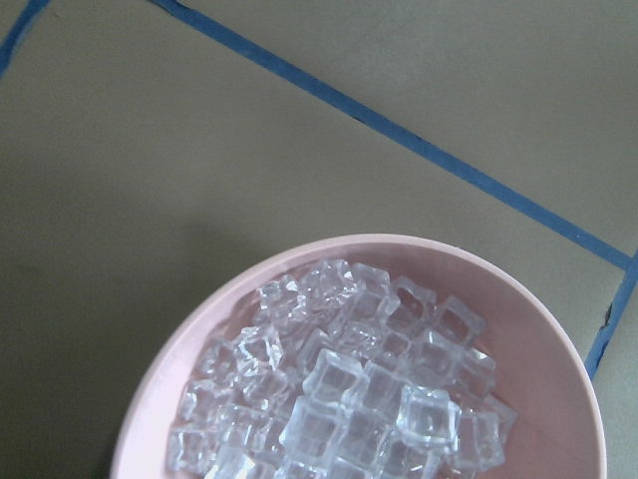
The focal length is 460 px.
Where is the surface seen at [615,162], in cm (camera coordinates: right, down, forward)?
(19.8, -5.1, 30.9)

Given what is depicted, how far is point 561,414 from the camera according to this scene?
214 mm

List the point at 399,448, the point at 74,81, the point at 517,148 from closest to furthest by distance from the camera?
the point at 399,448 → the point at 74,81 → the point at 517,148

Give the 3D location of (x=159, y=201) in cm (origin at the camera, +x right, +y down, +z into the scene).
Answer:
(-9.4, -2.2, 26.9)

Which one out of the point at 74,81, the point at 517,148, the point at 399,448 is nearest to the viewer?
the point at 399,448

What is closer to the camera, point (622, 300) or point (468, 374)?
point (468, 374)

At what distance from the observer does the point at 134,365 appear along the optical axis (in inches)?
10.46

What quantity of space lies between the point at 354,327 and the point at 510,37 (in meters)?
0.217

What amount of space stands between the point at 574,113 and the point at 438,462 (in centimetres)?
23.6

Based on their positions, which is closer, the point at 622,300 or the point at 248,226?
the point at 248,226

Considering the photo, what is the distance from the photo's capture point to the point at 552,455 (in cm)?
22.1

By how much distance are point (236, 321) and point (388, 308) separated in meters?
0.077

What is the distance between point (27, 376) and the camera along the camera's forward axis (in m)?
0.258

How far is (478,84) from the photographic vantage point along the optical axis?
29.6cm

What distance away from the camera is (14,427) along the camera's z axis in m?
0.256

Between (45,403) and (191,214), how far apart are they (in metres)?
0.134

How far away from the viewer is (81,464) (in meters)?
0.260

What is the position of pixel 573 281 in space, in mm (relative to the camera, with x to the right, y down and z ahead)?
(166, 29, 302)

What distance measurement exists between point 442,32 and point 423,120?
58 millimetres

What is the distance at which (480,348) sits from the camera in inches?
9.48

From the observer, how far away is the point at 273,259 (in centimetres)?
18.0

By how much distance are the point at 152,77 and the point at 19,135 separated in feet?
0.265
